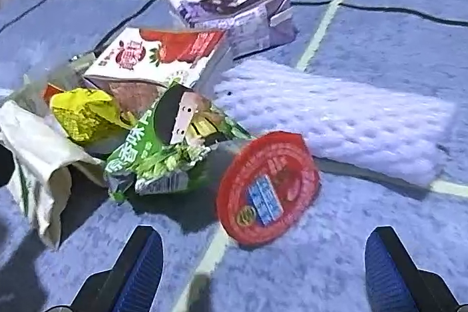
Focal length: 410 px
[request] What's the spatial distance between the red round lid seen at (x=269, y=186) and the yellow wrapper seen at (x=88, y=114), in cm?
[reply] 9.6
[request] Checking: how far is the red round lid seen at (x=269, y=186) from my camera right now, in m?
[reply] 0.156
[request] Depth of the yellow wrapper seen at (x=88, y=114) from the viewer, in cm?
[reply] 18.5
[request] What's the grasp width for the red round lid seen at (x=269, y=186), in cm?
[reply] 4.5
